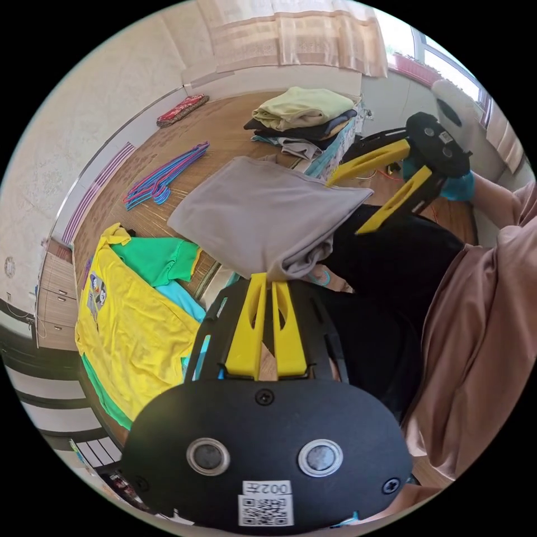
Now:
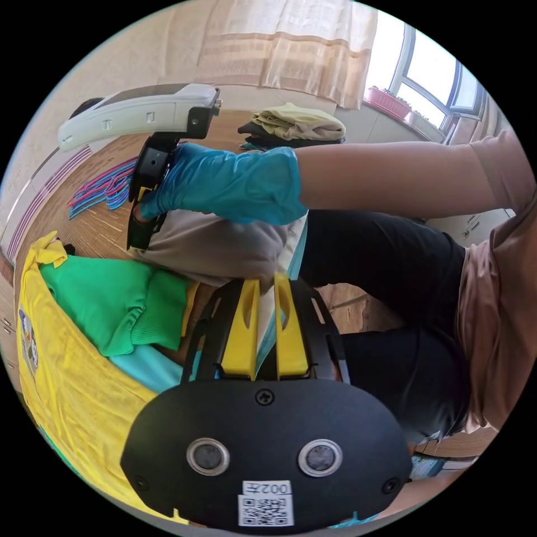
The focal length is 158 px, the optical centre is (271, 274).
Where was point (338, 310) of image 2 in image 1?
hidden
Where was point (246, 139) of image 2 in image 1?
[254, 133]
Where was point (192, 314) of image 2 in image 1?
[198, 264]
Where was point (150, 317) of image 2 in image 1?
[178, 265]
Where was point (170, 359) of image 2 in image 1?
[184, 286]
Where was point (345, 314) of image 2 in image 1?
hidden
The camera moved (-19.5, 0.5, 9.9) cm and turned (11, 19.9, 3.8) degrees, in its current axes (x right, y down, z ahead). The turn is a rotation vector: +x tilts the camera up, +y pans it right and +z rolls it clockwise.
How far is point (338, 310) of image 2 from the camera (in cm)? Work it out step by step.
Match in image 1: hidden, so can't triangulate
Depth by eye ≈ 85.6 cm
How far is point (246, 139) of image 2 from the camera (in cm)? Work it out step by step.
Match in image 1: (254, 133)
Lens distortion: too large to triangulate
Depth by eye ≈ 43.4 cm
